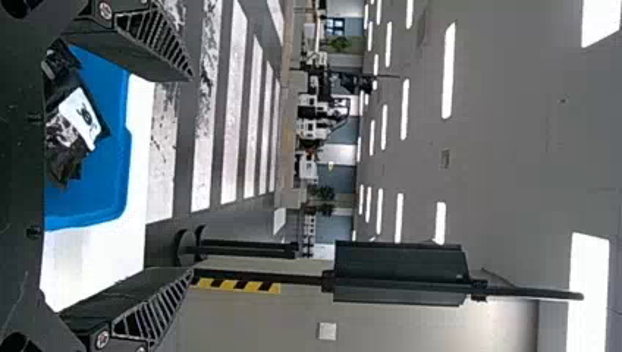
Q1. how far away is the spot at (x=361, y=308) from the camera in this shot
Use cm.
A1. It's about 228.1 cm away.

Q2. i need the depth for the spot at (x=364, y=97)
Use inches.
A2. 355.6 in.

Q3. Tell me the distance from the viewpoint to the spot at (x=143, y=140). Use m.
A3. 0.555 m or so.

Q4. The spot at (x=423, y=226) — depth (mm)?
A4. Looks like 4655 mm.

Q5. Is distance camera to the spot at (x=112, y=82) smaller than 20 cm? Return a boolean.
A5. false

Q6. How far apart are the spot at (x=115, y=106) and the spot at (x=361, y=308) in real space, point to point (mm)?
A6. Best guess: 2254 mm.

